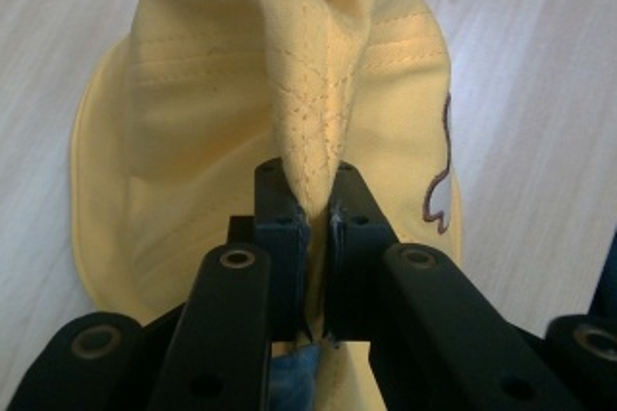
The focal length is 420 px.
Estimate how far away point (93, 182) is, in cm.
20.0
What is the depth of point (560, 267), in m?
0.212
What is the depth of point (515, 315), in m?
0.208
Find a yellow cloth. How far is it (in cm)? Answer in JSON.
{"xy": [276, 62], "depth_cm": 9.0}
